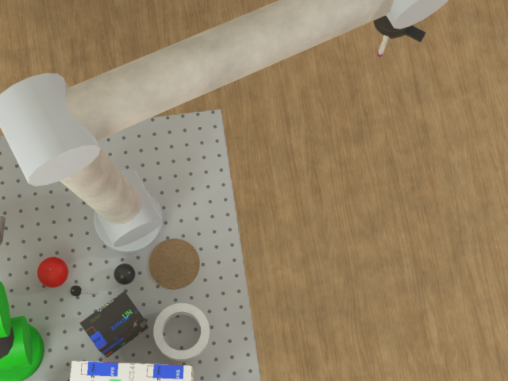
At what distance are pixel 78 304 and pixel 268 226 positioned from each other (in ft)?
3.074

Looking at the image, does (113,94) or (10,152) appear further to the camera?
(10,152)

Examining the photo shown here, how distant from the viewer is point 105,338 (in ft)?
5.697

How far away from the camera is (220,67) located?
1316 millimetres

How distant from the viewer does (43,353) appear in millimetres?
1869

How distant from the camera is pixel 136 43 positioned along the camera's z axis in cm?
287.4

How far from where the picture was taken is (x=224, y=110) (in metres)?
2.834

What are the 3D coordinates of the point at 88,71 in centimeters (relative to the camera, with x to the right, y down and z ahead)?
(-49.5, -35.7, 284.4)

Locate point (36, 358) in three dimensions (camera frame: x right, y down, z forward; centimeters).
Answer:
(-42.2, 32.5, 184.4)

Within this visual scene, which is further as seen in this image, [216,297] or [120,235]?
[216,297]

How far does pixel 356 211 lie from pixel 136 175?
1.078 m

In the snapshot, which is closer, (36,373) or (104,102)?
(104,102)

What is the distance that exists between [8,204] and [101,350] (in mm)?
401

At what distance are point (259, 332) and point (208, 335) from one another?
826 mm

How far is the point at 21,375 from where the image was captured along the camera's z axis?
1835 millimetres

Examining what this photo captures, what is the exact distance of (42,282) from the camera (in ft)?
6.169

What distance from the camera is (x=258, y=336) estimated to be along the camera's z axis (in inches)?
105.02
